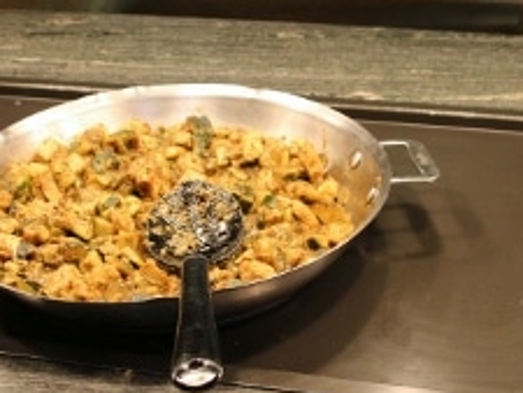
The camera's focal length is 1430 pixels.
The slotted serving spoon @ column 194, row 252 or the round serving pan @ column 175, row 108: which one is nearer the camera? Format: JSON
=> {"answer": "slotted serving spoon"}
